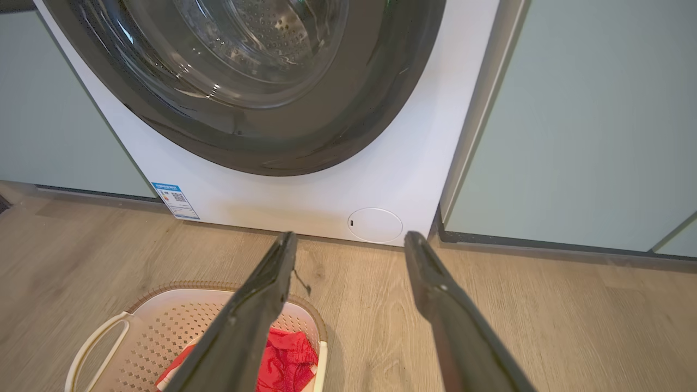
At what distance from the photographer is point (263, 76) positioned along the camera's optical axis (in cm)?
37.6

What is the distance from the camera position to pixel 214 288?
0.38m

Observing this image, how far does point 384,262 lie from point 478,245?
0.22 meters

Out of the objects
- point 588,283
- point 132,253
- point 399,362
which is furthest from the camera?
point 132,253

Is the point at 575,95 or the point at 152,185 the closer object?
the point at 575,95

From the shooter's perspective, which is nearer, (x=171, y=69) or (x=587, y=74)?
(x=587, y=74)

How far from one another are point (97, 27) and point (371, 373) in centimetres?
63.0

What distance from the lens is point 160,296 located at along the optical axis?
377mm

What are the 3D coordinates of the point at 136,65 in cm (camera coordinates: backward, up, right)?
(-35.9, 17.8, -28.9)

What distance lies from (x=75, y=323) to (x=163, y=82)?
0.49 meters

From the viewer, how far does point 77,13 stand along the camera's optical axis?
0.31m

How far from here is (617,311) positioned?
1.614 ft

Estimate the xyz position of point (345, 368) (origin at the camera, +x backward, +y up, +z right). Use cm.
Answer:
(-43.8, -28.8, -0.1)

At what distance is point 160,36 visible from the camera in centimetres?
35.1

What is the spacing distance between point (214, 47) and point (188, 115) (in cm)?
10.6

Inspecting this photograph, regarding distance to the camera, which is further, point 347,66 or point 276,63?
point 276,63

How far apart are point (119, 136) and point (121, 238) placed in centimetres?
30.3

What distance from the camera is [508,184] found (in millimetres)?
438

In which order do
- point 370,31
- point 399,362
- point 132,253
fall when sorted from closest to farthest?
point 370,31
point 399,362
point 132,253

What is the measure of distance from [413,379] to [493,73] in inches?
18.30

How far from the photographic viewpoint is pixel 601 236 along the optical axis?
19.29 inches

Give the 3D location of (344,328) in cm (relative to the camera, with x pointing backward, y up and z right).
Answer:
(-48.3, -24.2, -0.2)

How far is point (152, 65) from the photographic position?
365 mm
